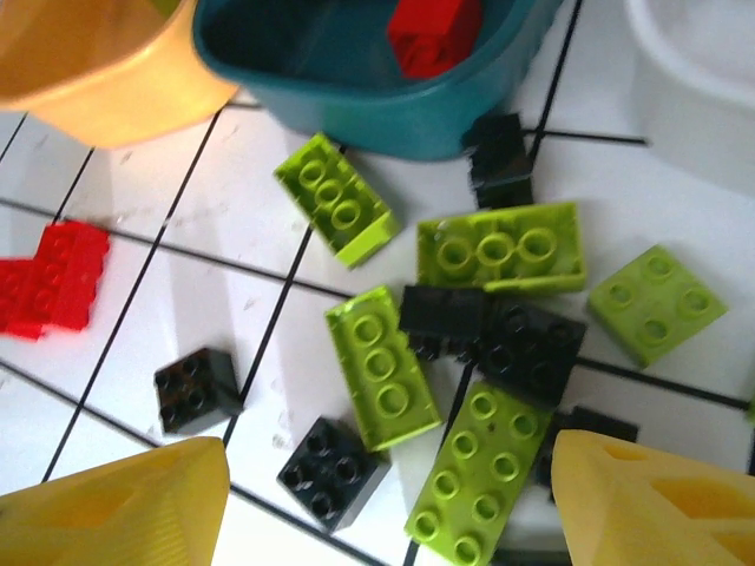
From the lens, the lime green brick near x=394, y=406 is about one hundred eighty-eight millimetres away.
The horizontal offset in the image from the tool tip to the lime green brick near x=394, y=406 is five millimetres to the right.
